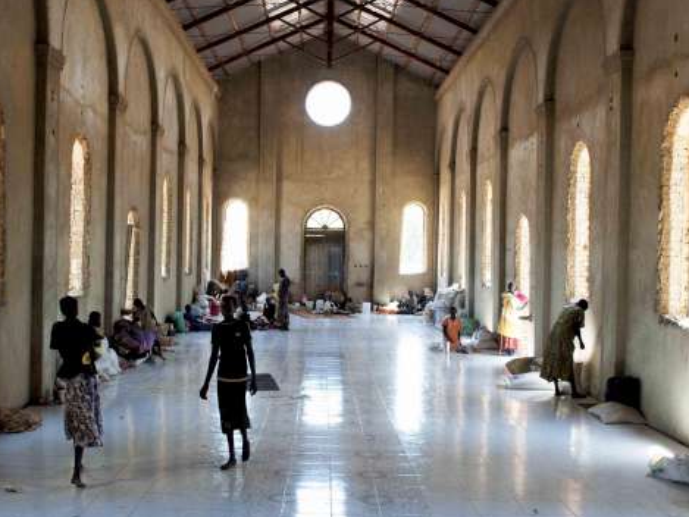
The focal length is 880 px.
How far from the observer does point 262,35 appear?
2841cm

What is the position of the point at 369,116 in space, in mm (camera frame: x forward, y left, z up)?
(32145, -906, 5139)

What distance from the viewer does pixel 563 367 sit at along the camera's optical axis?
13190mm

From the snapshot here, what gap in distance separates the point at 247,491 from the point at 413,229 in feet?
82.2

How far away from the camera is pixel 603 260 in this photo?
12.9m

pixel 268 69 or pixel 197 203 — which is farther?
pixel 268 69

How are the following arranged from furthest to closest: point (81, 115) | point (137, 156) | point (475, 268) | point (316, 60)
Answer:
point (316, 60) > point (475, 268) > point (137, 156) > point (81, 115)

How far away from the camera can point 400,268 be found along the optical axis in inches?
1274

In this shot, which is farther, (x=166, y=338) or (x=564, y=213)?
(x=166, y=338)

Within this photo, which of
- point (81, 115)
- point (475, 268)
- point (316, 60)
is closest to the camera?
point (81, 115)

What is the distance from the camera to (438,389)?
1417 cm

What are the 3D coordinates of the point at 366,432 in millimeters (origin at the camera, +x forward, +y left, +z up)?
(10705, -269, -2127)

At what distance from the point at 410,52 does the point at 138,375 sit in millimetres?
17052

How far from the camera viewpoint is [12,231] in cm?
1123

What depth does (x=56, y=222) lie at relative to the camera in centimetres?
1264

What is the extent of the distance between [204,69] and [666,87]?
731 inches

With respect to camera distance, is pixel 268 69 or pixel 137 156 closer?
pixel 137 156

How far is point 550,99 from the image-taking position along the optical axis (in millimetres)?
16313

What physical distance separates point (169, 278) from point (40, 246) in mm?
10338

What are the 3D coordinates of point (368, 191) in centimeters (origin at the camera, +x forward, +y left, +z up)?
(3224, -86, 243)

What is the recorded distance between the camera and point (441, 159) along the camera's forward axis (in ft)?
101

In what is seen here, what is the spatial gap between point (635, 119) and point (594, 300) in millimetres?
2841

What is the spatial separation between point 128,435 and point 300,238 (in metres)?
22.2
